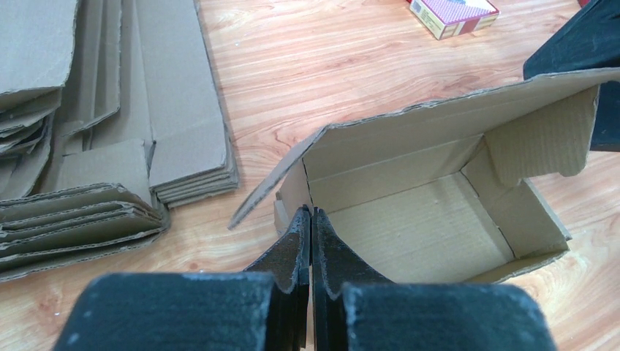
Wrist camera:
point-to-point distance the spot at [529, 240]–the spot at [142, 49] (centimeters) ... 37.7
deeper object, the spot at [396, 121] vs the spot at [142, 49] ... spot at [142, 49]
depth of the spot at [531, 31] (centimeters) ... 41.9
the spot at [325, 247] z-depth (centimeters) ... 9.6
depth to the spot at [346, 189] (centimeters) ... 22.9
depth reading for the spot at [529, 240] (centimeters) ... 24.4
